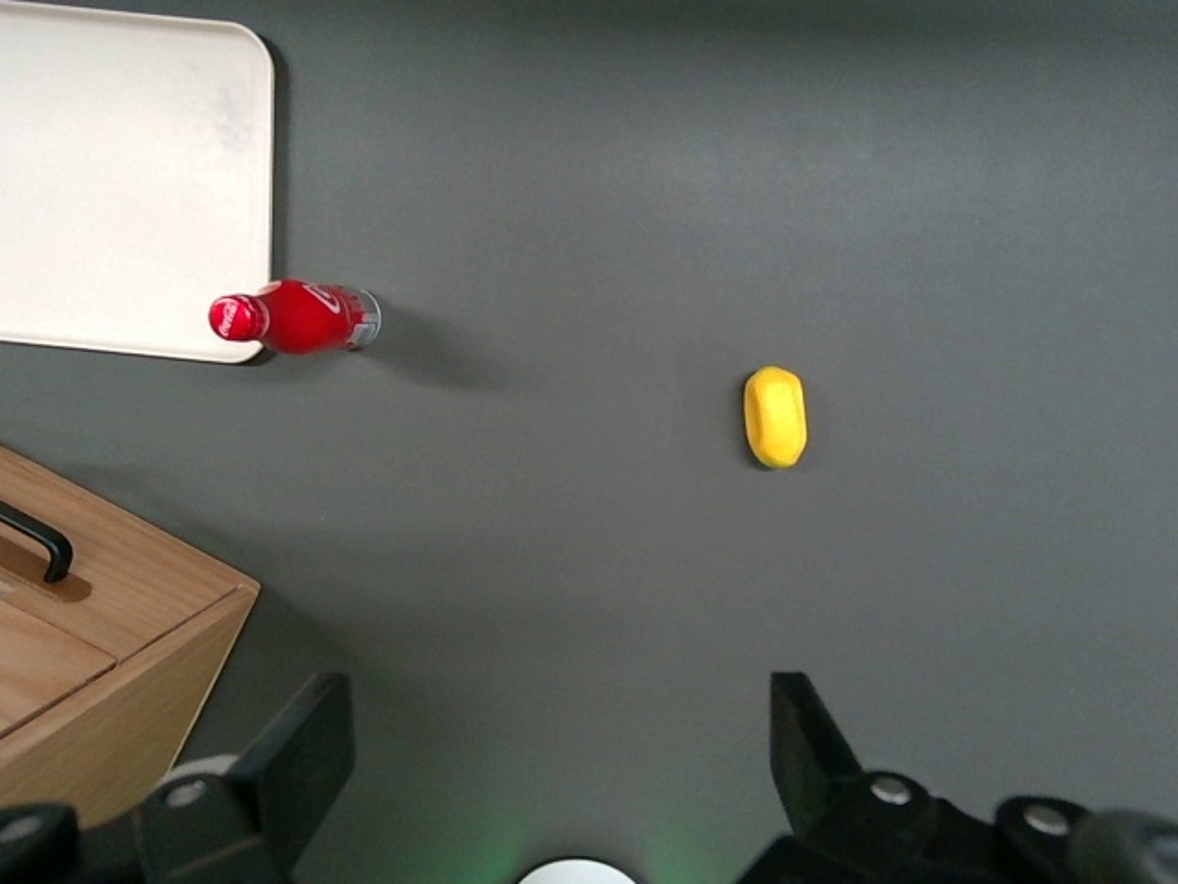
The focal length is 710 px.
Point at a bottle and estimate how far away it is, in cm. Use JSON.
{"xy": [297, 317], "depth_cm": 45.6}
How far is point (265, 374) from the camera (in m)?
0.600
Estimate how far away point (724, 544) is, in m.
0.617
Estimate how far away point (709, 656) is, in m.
0.635
